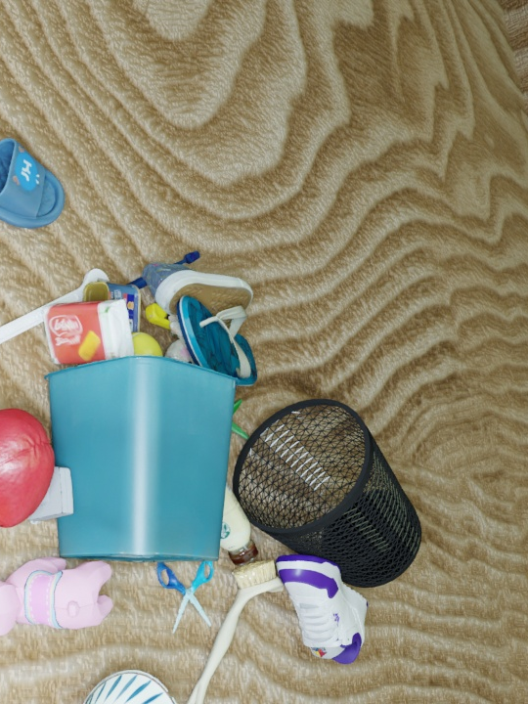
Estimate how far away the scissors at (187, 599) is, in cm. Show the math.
Opposite edges: (207, 560), (207, 626)
Actual size parallel to the image plane ≈ 8.7 cm
Size in pixels = 626 - 560 = 66 px
Focal length ≈ 900 px
Depth = focal length * actual size / size in pixels = 900 * 8.7 / 66 = 118.6 cm
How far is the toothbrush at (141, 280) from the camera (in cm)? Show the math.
Opposite edges: (134, 285), (200, 253)
Actual size parallel to the image plane ≈ 11.0 cm
Size in pixels = sqrt((200 - 134)^2 + (285 - 253)^2) = 73 px
Depth = focal length * actual size / size in pixels = 900 * 11.0 / 73 = 135.6 cm
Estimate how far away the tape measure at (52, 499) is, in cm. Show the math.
Opposite edges: (65, 467), (37, 522)
Actual size parallel to the image plane ≈ 7.1 cm
Size in pixels = sqrt((65 - 37)^2 + (522 - 467)^2) = 62 px
Depth = focal length * actual size / size in pixels = 900 * 7.1 / 62 = 103.1 cm
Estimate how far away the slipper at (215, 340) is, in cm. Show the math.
Opposite edges: (181, 297), (252, 384)
Actual size parallel to the image plane ≈ 16.4 cm
Size in pixels = sqrt((252 - 181)^2 + (384 - 297)^2) = 112 px
Depth = focal length * actual size / size in pixels = 900 * 16.4 / 112 = 131.8 cm
